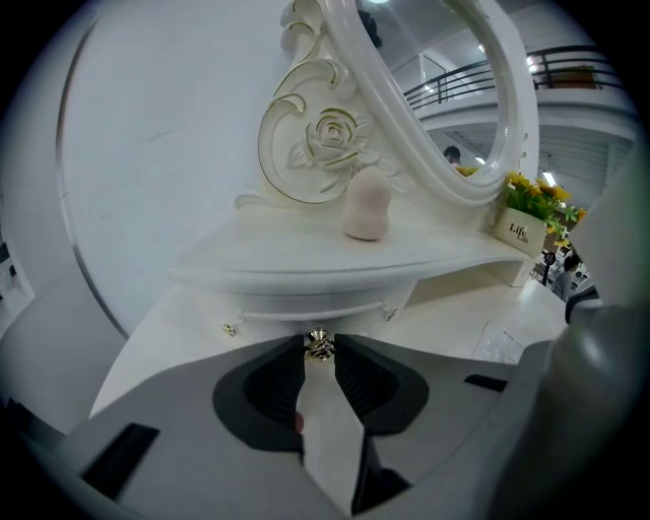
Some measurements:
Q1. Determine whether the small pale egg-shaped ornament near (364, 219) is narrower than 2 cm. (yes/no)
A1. no

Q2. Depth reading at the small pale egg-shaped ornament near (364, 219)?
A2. 11.3 cm

